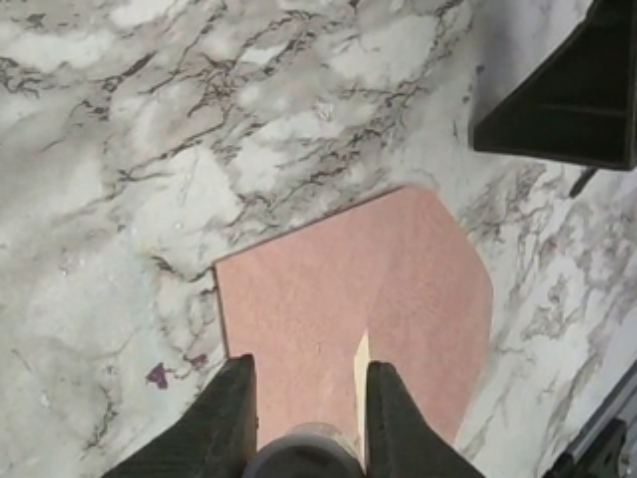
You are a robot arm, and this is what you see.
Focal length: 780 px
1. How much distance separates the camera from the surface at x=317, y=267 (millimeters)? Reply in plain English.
Relative to the camera, the surface at x=317, y=267 sits at a depth of 295mm.
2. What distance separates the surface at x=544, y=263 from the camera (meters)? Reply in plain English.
The surface at x=544, y=263 sits 0.469m from the camera.
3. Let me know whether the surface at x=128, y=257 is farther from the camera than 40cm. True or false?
False.
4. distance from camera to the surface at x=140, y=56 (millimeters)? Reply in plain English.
The surface at x=140, y=56 has a depth from the camera of 227mm.
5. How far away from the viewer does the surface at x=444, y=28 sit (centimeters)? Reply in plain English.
The camera is separated from the surface at x=444, y=28 by 35.4cm.
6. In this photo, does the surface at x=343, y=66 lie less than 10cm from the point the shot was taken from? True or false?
False.
